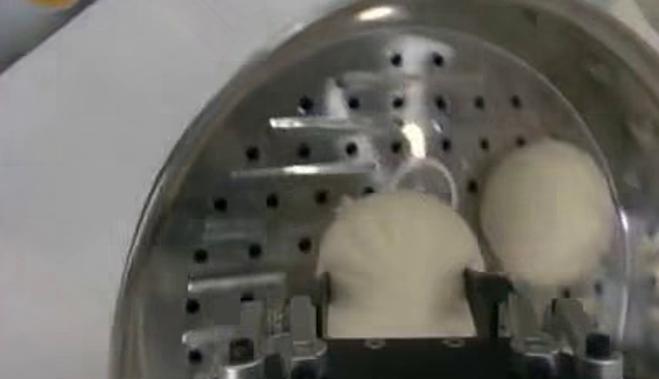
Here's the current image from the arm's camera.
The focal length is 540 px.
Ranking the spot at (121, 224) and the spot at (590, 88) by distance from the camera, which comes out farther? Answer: spot at (121, 224)
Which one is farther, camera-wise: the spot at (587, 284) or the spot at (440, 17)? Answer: spot at (587, 284)
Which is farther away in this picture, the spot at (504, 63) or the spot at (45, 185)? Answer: spot at (45, 185)
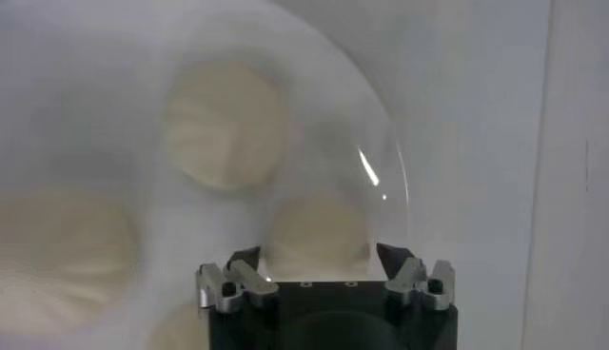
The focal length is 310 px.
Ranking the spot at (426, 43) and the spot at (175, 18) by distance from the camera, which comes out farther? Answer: spot at (426, 43)
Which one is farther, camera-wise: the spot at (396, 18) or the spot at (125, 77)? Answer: spot at (396, 18)
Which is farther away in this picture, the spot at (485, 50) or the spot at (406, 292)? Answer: spot at (485, 50)
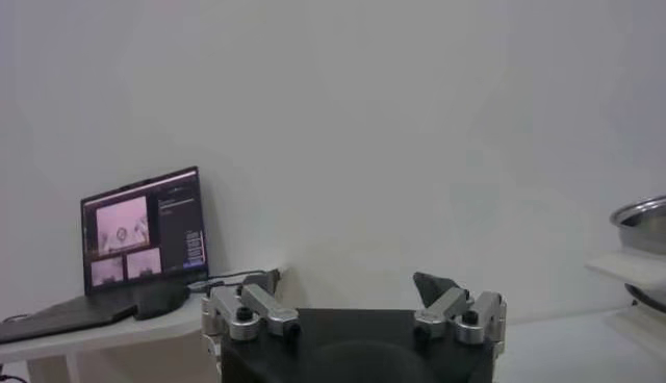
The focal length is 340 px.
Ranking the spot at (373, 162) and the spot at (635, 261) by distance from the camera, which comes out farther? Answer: spot at (373, 162)
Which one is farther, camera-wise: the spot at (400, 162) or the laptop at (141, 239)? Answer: laptop at (141, 239)
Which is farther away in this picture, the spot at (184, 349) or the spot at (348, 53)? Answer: spot at (184, 349)
